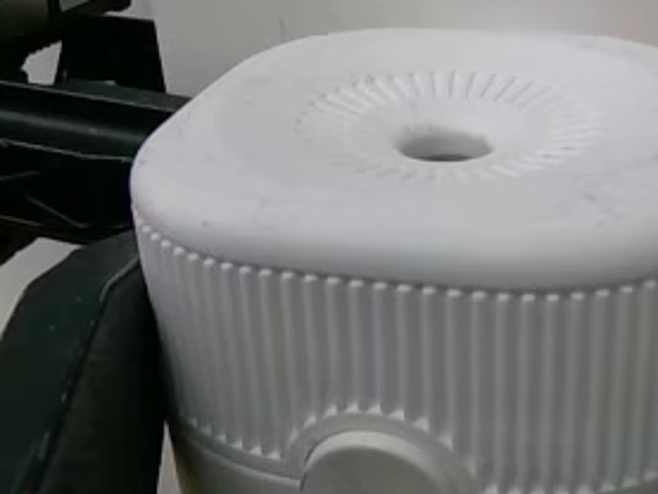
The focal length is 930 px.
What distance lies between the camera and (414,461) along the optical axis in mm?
75

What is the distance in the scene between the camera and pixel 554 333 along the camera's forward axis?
0.070 metres

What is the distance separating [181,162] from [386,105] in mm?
26

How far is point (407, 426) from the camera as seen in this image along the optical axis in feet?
0.247

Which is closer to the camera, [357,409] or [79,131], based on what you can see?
[357,409]

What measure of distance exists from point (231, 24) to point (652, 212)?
7.9 centimetres

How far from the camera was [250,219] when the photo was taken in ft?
0.246

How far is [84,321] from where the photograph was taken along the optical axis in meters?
0.079

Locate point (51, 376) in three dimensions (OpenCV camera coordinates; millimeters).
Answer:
(-21, 10, 72)

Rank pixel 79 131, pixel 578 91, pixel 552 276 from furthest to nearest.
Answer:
pixel 79 131
pixel 578 91
pixel 552 276

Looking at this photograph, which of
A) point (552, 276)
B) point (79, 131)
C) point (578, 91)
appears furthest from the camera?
point (79, 131)

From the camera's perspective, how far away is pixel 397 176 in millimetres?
79

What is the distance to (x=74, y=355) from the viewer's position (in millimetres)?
75

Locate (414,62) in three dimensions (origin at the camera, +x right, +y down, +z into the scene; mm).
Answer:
(10, -22, 109)

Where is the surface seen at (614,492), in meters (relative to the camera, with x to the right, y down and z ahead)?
(0.023, 0.020, 0.077)

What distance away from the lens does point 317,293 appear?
0.242 ft

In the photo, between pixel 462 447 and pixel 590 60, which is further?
pixel 590 60

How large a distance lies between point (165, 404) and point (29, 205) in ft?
0.218

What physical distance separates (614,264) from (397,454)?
23 millimetres

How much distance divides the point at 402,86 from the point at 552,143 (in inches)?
0.94

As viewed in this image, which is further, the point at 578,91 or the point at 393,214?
the point at 578,91

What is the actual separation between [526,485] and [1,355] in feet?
0.141

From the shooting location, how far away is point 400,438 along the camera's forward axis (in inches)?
3.01
